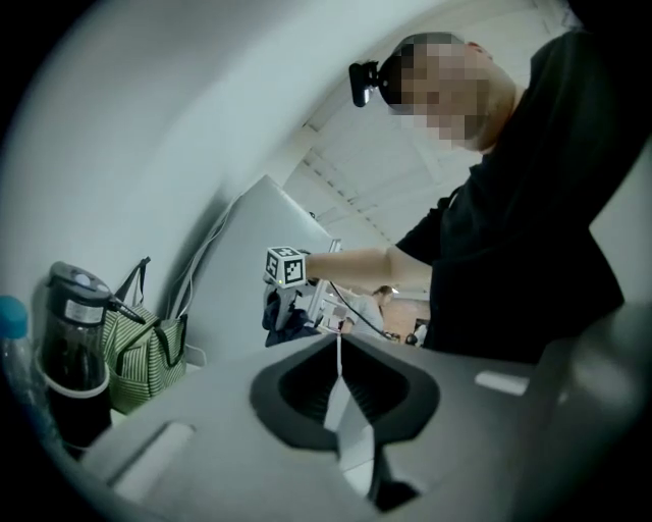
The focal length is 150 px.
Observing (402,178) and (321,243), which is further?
(402,178)

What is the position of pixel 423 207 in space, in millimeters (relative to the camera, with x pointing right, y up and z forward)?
(1357, 764, 2036)

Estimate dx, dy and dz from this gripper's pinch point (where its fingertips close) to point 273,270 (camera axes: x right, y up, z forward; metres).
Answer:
(-0.132, 0.028, 0.203)

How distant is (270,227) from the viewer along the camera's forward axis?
572 mm

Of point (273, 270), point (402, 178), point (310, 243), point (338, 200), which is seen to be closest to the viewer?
point (273, 270)

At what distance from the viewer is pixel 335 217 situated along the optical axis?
284.7 centimetres

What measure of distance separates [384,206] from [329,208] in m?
0.952

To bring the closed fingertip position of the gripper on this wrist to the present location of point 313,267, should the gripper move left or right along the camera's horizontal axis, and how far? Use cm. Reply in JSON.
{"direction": "left", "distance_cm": 5.6}

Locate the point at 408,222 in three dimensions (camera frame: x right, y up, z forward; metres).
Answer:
(1.299, 0.616, 2.444)

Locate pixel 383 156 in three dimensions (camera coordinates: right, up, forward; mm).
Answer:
(600, 1197, 1557)

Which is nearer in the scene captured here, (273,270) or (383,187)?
(273,270)

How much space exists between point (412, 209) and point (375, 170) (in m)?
0.868

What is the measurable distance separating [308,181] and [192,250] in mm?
1997

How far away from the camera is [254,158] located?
696mm

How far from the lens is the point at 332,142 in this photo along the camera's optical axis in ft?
5.180

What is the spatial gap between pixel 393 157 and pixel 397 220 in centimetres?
118.8

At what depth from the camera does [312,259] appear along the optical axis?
38.8 centimetres

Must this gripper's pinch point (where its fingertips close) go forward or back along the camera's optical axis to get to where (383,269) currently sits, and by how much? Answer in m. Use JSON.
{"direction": "forward", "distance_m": 0.257}

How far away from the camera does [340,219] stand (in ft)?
9.310

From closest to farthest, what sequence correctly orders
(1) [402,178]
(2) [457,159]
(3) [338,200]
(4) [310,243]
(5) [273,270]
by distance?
1. (5) [273,270]
2. (4) [310,243]
3. (2) [457,159]
4. (1) [402,178]
5. (3) [338,200]

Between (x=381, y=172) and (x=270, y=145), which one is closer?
(x=270, y=145)

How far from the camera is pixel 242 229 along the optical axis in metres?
0.493

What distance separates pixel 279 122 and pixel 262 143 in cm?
15.0

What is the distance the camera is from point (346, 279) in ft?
1.269

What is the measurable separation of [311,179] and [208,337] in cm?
218.8

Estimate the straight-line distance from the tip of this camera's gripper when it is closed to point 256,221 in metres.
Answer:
0.543

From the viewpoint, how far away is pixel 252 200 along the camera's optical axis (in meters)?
0.512
